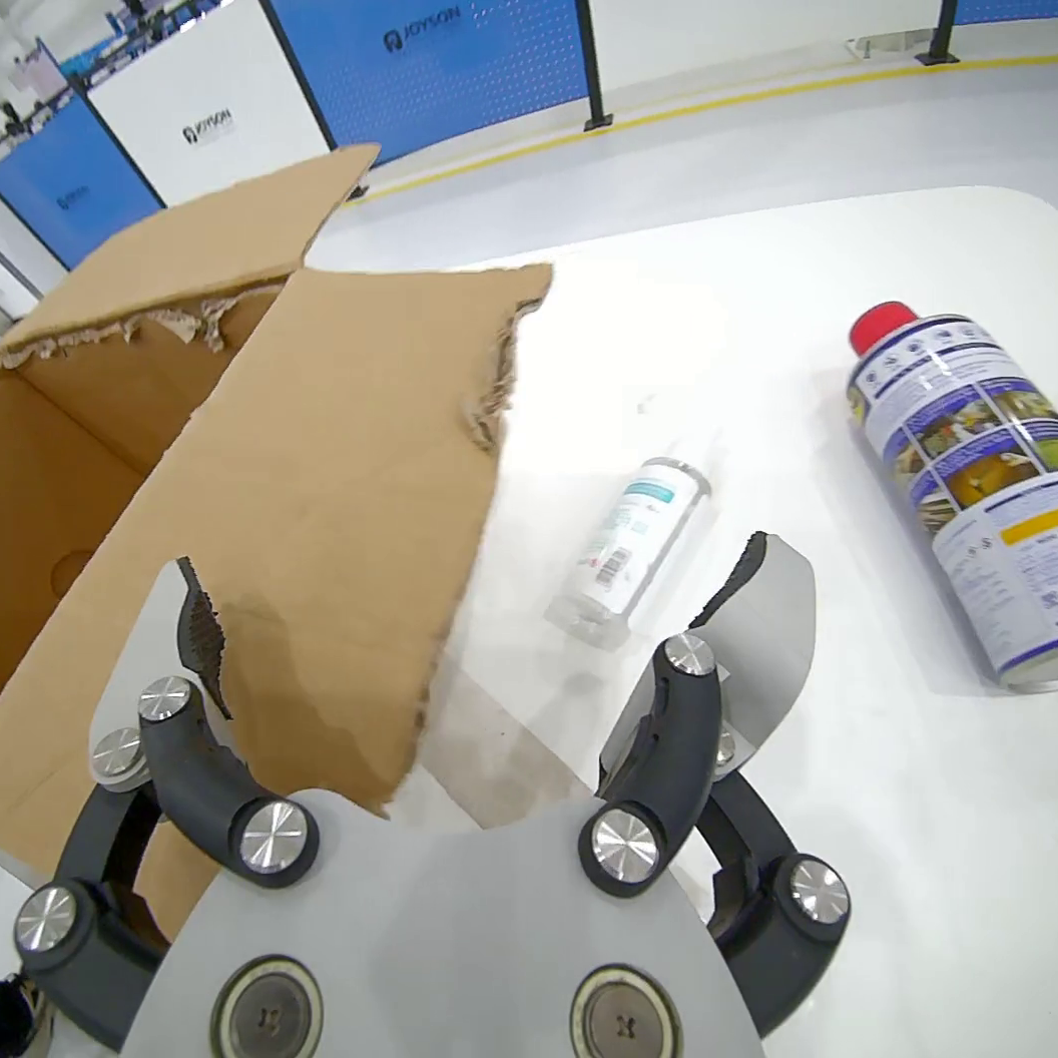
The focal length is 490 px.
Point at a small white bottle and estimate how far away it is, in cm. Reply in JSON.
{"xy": [611, 574], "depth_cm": 23.1}
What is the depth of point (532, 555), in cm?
28.4
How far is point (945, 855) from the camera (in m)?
0.154
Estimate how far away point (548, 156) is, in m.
2.300
